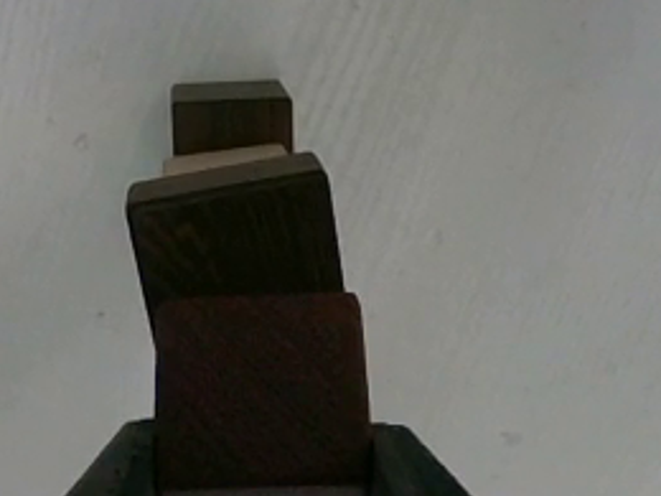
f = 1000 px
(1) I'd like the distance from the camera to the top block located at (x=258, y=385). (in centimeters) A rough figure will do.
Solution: I'd estimate 14cm.
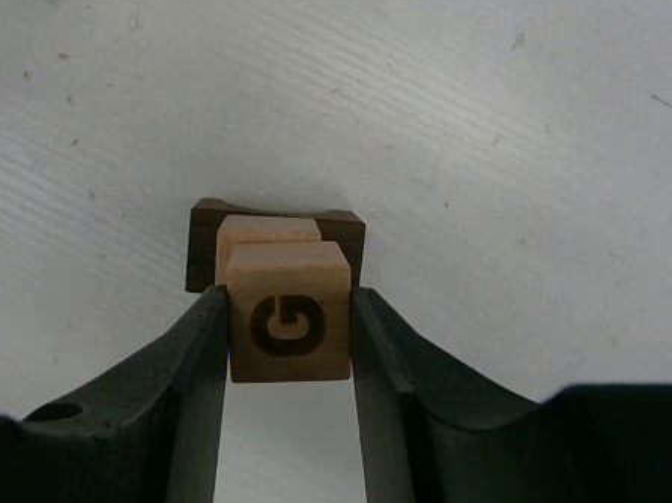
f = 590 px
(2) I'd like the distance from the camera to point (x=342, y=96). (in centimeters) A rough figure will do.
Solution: I'd estimate 21cm.
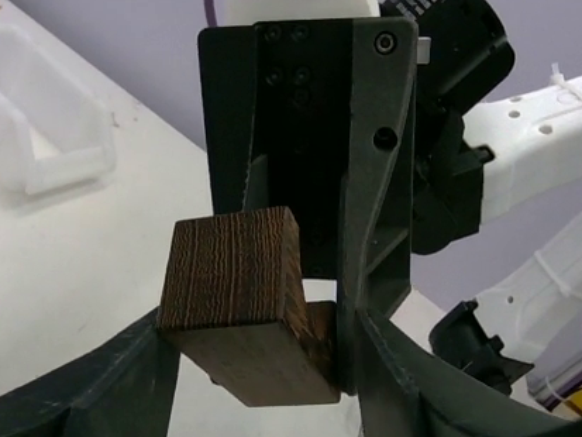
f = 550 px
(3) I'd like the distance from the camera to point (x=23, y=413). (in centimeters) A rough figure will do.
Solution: I'd estimate 7cm.
